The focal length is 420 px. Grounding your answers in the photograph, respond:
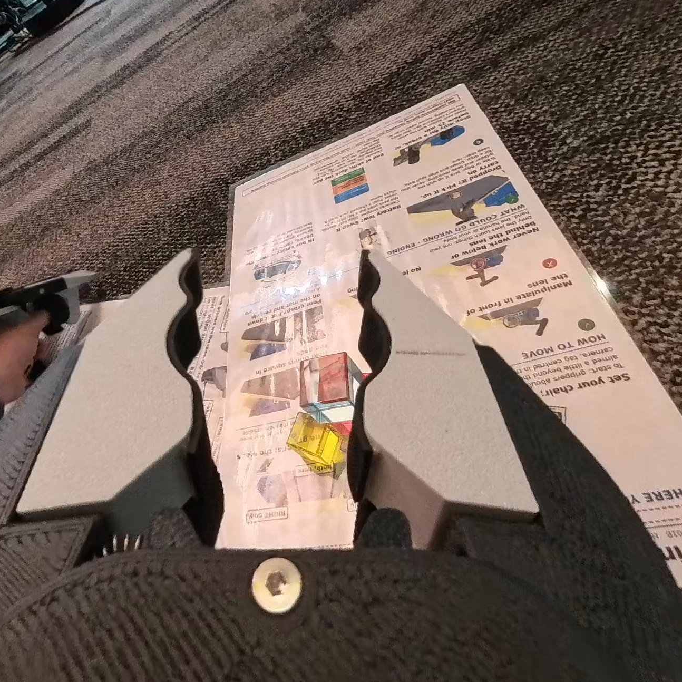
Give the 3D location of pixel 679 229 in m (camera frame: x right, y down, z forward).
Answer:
(0.210, -0.076, 0.297)

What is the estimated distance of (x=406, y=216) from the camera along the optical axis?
1.258ft

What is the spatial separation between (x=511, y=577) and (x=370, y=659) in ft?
0.074

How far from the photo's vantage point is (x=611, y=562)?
65 millimetres

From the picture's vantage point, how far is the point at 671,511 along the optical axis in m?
0.239

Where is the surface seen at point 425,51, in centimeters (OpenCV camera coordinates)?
(9.8, -35.4, 49.1)

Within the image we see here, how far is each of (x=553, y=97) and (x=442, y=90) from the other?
0.365 feet

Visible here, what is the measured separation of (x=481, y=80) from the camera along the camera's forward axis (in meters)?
0.431

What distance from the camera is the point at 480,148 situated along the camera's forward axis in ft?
1.267

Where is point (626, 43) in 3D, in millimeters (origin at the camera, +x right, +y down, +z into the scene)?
(248, -268, 385)

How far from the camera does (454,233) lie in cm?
35.6

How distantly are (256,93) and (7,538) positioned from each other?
69.9 cm

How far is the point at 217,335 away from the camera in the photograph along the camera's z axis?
0.396 m

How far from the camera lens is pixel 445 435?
0.078 meters

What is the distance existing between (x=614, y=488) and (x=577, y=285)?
0.261 m

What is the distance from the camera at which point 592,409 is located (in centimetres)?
26.9
